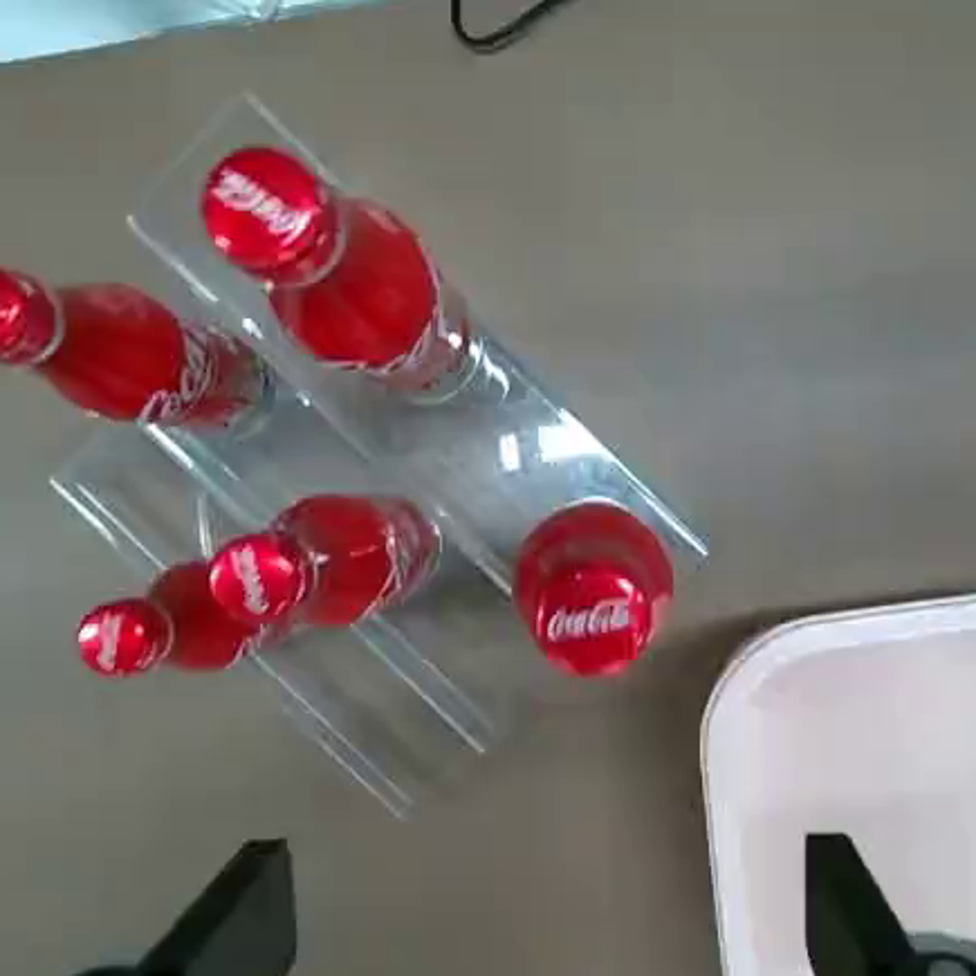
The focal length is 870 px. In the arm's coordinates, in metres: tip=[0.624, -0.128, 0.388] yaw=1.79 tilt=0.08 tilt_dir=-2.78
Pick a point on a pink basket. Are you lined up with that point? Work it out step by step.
Pink basket: at (721, 829)
Where the gripper would land: (599, 602)
Gap right in the picture ≈ 0.057 m
Gap up in the picture ≈ -0.089 m
Picture right, in the arm's axes = (cos(yaw), sin(yaw)) = (cos(1.79), sin(1.79)) = (-0.217, 0.976)
Picture up, in the arm's axes = (-sin(yaw), cos(yaw)) = (-0.976, -0.217)
Move = gap right × picture right + gap up × picture up = 0.057 × (-0.217, 0.976) + (-0.089) × (-0.976, -0.217) = (0.074, 0.075) m
Target = tip + move = (0.624, -0.128) + (0.074, 0.075) = (0.698, -0.053) m
Distance to move = √(0.074² + 0.075²) = 0.105 m
Lined up (within 0.02 m)? 0.105 ≥ 0.02, so no
